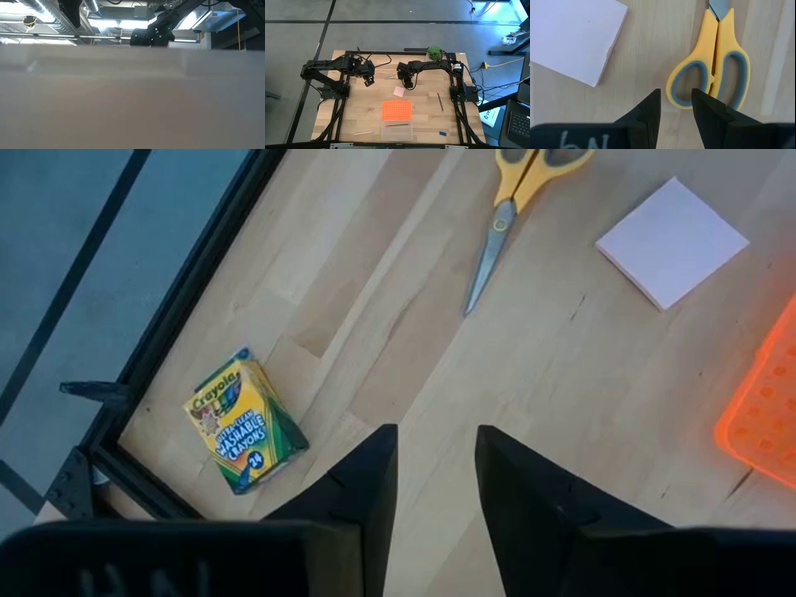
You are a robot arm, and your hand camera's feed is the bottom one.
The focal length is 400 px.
Sideways move to line up with the crayon box near (243, 423), please. [cm] A rough figure will do. Answer in a sentence. To be in line with the crayon box near (243, 423), the fingertips should slide 15 cm left.
Going 50 cm along the direction the fingers point: short of the crayon box near (243, 423) still? (Y/N) N.
